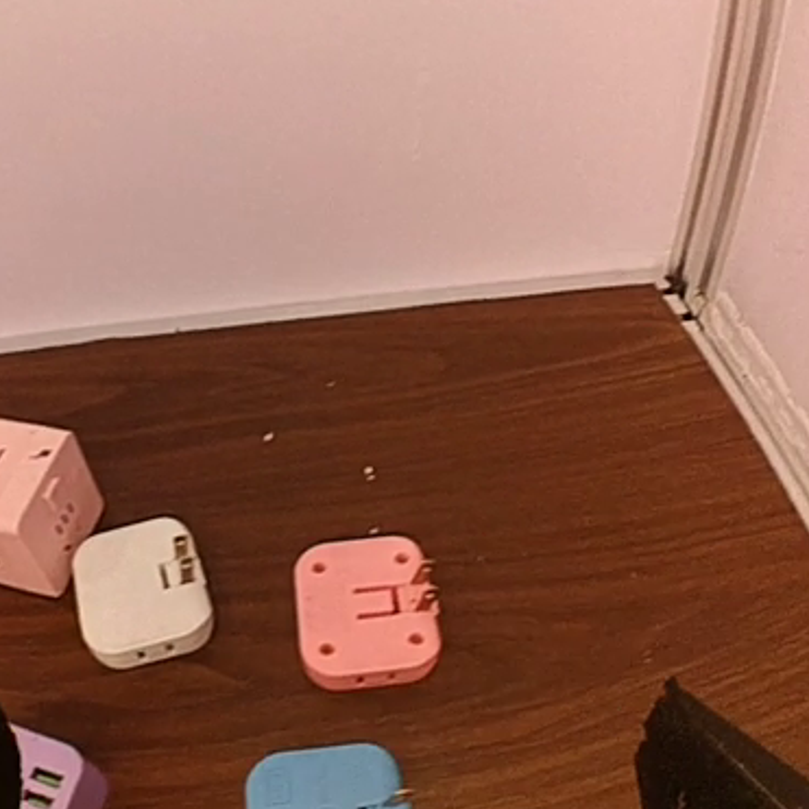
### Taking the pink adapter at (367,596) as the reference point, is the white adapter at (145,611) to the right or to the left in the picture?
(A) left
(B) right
(A)

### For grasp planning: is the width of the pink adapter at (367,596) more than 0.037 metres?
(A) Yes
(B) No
(A)

